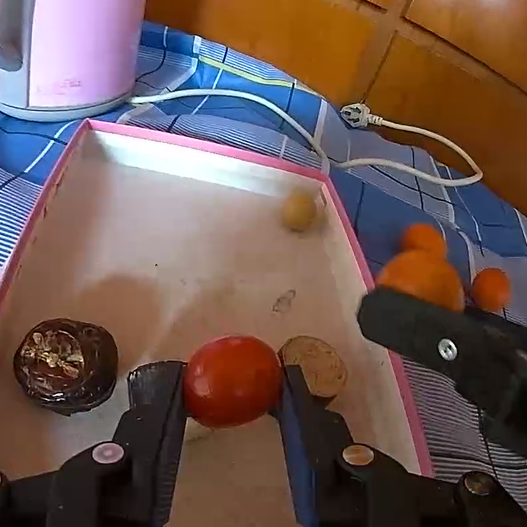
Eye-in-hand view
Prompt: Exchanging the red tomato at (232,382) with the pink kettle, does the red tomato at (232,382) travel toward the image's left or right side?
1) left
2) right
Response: 1)

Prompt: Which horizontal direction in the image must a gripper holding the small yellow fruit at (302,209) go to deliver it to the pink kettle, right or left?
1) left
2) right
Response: 1)

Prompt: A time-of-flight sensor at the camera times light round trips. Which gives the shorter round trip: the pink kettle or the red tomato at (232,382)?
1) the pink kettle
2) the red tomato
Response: 2)

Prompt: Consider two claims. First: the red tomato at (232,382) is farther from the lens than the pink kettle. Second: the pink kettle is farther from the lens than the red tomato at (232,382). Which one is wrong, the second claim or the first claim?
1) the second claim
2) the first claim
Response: 2)

